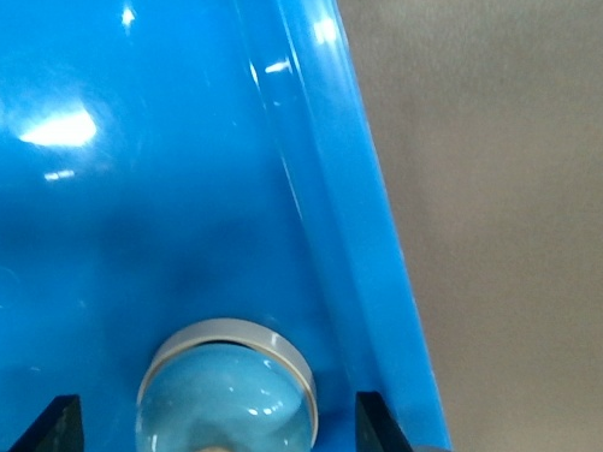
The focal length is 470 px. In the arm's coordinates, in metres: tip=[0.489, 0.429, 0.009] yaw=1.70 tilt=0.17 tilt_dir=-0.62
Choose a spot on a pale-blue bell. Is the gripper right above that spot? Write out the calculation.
Pale-blue bell: pixel (225, 429)
Going straight down, the gripper lands at: (218, 402)
Offset right in the picture: about 0.007 m
Offset up in the picture: about 0.011 m (measured parallel to the ground, though from here the point appears below the landing spot)
Picture right, in the arm's axes = (cos(yaw), sin(yaw)) = (cos(1.70), sin(1.70)) = (-0.129, 0.992)
Picture up, in the arm's axes = (-sin(yaw), cos(yaw)) = (-0.992, -0.129)
Move = offset right * picture right + offset up * picture up = 0.007 * (-0.129, 0.992) + 0.011 * (-0.992, -0.129) = (-0.012, 0.006) m
Target = tip + move = (0.489, 0.429) + (-0.012, 0.006) = (0.477, 0.435) m
Distance to move = sqrt((-0.012)^2 + 0.006^2) = 0.013 m
Lined up (within 0.02 m)? 0.013 < 0.02, so yes
